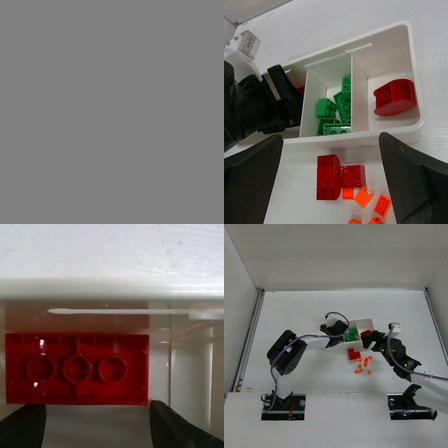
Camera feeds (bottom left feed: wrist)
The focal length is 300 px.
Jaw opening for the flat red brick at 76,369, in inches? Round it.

Roughly 1 inch.

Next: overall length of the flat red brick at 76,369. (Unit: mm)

Maybe 57 millimeters.

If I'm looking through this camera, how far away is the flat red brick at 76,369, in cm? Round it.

Close to 12 centimeters.

